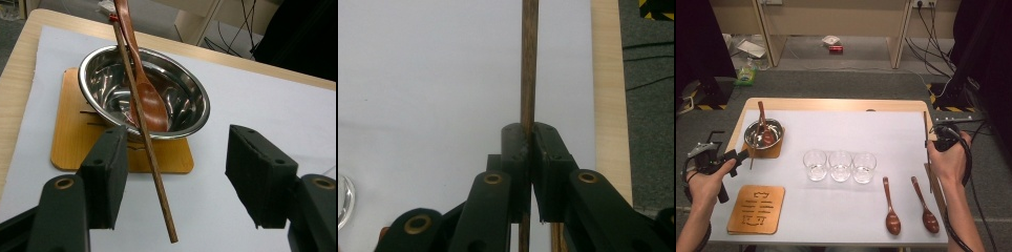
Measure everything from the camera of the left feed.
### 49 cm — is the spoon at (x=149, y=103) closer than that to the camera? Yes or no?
yes

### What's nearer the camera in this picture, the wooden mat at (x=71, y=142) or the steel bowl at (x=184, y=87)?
the wooden mat

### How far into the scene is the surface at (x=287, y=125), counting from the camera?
38 cm

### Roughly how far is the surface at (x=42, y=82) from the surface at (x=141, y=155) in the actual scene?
14 cm

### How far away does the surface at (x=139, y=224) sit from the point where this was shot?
19 cm

